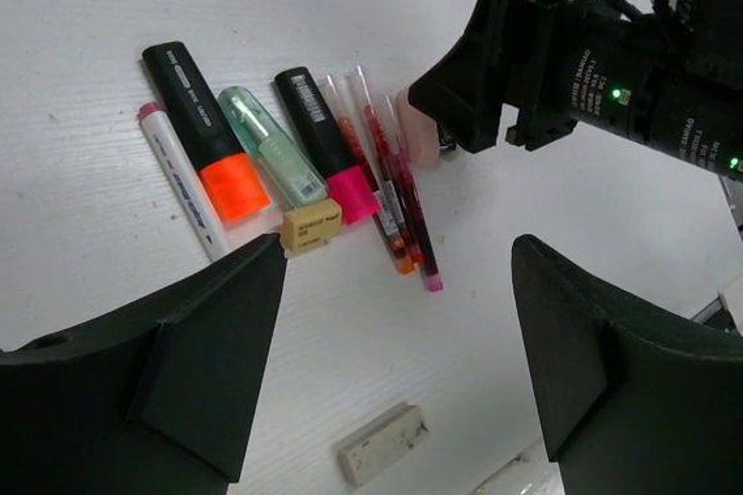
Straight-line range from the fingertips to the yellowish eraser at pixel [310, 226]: 151 millimeters.
